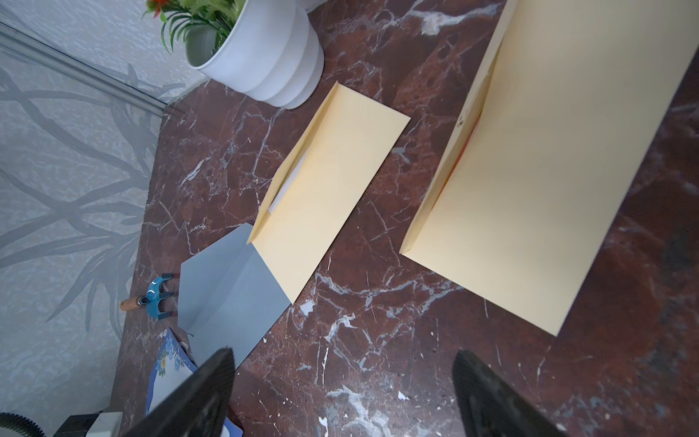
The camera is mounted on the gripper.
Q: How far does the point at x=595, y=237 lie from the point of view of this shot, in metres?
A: 0.149m
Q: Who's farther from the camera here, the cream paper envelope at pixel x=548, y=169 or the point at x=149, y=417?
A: The cream paper envelope at pixel x=548, y=169
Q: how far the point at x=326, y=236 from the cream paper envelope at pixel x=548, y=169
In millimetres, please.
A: 192mm
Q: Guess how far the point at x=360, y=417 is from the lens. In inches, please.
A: 8.5in
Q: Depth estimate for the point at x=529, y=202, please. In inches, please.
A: 6.7in
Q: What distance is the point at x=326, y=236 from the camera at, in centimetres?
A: 26.5cm
